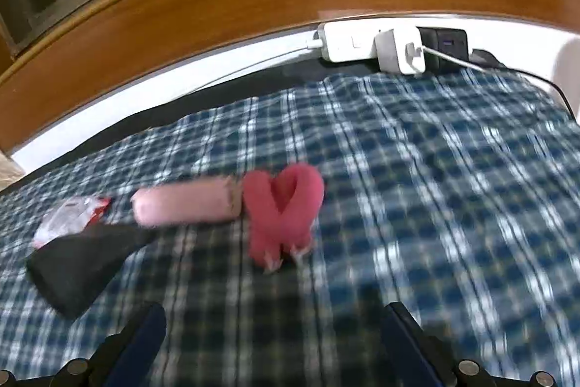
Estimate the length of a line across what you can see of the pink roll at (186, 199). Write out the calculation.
True size ≈ 2.7 cm
Opposite edges: (185, 181), (188, 223)
Apparent size = √((188 − 185)² + (223 − 181)²) = 42 px
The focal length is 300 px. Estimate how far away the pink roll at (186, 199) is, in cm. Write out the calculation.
Distance = focal length × true size ÷ apparent size = 300 × 2.7 ÷ 42 = 19.3 cm
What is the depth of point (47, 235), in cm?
19.4
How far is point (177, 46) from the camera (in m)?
0.287
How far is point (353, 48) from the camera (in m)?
0.266
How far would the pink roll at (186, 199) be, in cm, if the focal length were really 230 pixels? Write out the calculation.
Distance = focal length × true size ÷ apparent size = 230 × 2.7 ÷ 42 = 14.8 cm
